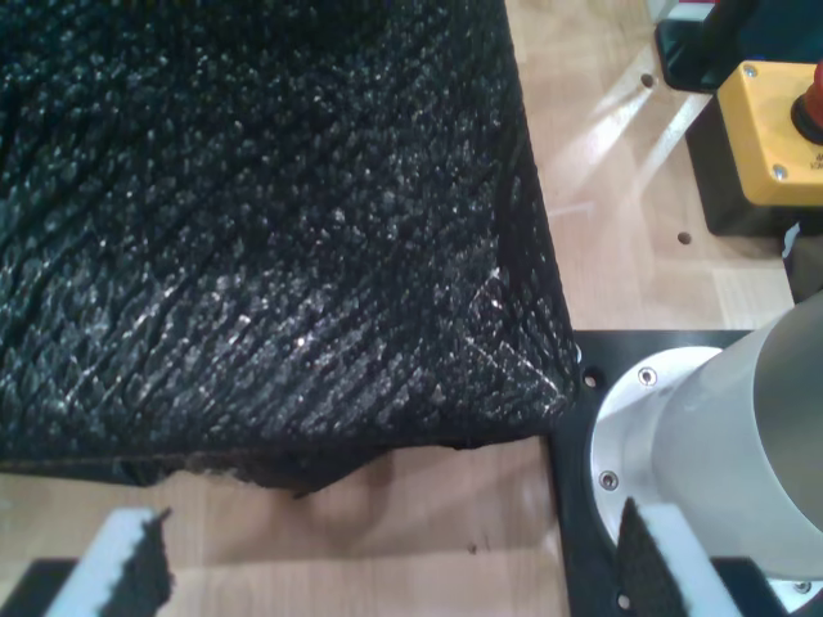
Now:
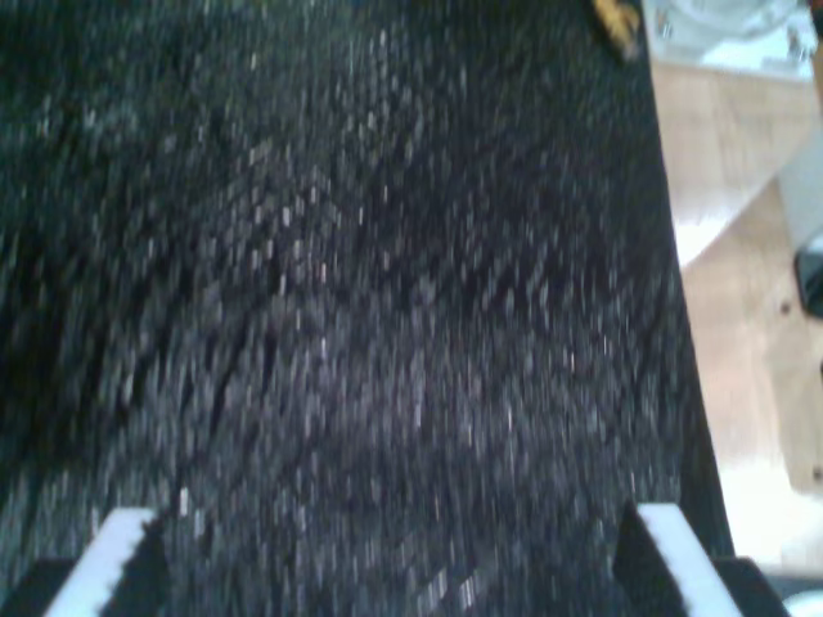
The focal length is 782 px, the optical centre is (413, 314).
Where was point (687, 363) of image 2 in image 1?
[509, 101]
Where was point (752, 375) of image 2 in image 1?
[612, 149]
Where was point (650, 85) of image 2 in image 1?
out of view
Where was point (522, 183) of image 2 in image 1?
out of view
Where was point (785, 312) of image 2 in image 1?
[646, 83]
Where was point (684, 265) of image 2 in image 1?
[537, 43]
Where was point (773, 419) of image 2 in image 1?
[634, 190]
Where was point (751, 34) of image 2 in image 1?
out of view
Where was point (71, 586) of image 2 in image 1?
on the gripper
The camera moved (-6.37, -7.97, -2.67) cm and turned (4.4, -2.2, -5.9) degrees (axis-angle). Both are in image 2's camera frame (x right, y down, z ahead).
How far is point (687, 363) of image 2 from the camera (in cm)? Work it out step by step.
In image 1: (509, 101)
Lens distortion: small
Without the rotation = (509, 101) rotated by (-4.4, 2.2, 5.9) degrees = (556, 175)
Shift in y = 175 - 363 = -188 px
Pixels from centre = 175 - 314 = -139 px
Depth = (focal length * move down - pixels from centre * move ahead) / shift = (782 * (-7.97) - (-139) * (-2.67)) / (-188) = (-6232.54 - 371.13) / (-188) = -6603.67 / (-188) = 35.1 cm
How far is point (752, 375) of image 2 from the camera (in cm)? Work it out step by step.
In image 1: (612, 149)
Lens distortion: small
Without the rotation = (612, 149) rotated by (-4.4, 2.2, 5.9) degrees = (655, 232)
Shift in y = 232 - 375 = -143 px
Pixels from centre = 232 - 314 = -82 px
Depth = (focal length * move down - pixels from centre * move ahead) / shift = (782 * (-7.97) - (-82) * (-2.67)) / (-143) = (-6232.54 - 218.94) / (-143) = -6451.48 / (-143) = 45.1 cm
